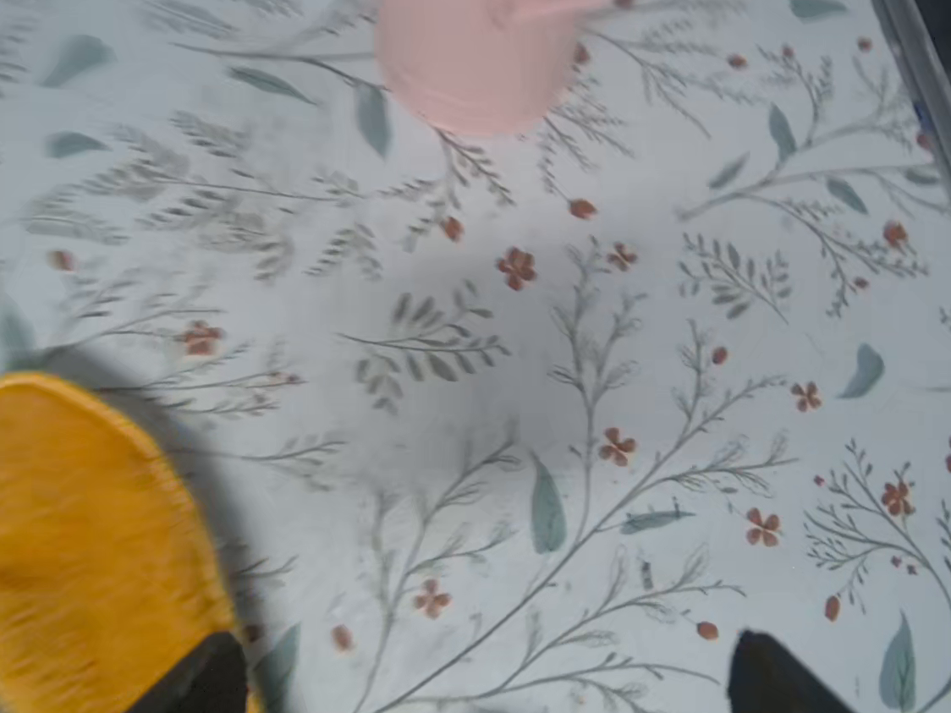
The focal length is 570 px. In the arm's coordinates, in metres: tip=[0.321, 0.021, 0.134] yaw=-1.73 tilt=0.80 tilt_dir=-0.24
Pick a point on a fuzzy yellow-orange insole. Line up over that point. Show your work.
Fuzzy yellow-orange insole: at (88, 590)
Going straight down, the gripper lands at: (469, 606)
Error right in the picture ≈ -0.129 m
Error up in the picture ≈ 0.006 m
Picture right, in the arm's axes = (cos(yaw), sin(yaw)) = (cos(-1.73), sin(-1.73)) = (-0.159, -0.987)
Picture up, in the arm's axes = (-sin(yaw), cos(yaw)) = (0.987, -0.159)
Move = error right × picture right + error up × picture up = -0.129 × (-0.159, -0.987) + 0.006 × (0.987, -0.159) = (0.026, 0.126) m
Goal = tip + move = (0.321, 0.021) + (0.026, 0.126) = (0.347, 0.147) m
Distance to move = √(0.026² + 0.126²) = 0.129 m
Lined up before the move (within 0.02 m)? 0.129 ≥ 0.02, so no
